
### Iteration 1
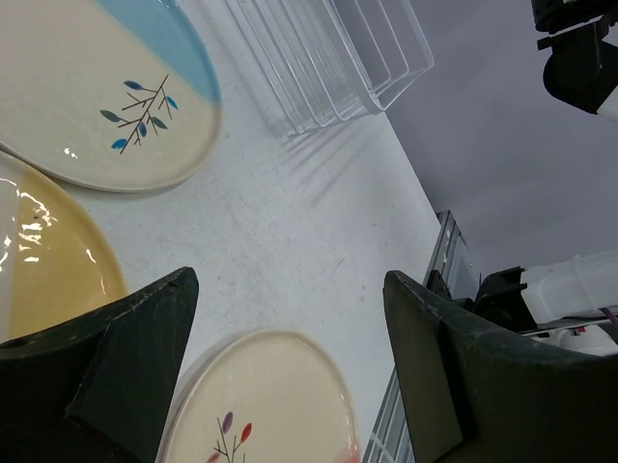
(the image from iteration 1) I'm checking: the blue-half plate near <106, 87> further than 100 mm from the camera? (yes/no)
Yes.
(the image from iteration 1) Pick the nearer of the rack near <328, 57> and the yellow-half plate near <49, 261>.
The yellow-half plate.

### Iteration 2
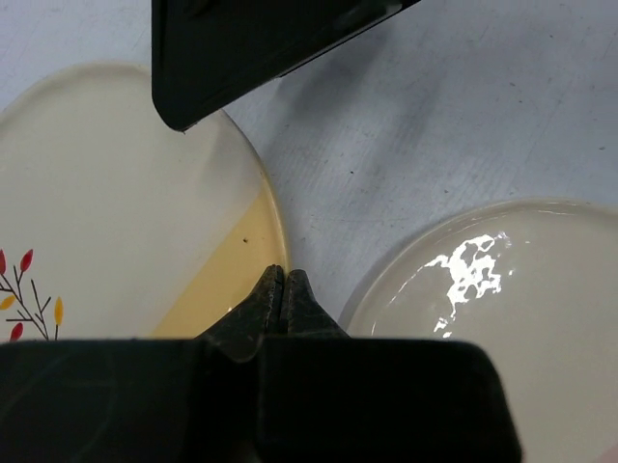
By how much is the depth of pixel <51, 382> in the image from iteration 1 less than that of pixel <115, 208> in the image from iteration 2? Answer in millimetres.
110 mm.
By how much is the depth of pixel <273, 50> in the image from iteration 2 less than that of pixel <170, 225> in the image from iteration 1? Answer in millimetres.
201 mm.
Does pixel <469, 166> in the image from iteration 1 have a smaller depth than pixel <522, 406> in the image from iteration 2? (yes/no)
No.
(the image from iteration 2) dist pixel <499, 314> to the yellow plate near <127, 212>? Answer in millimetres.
190 mm.
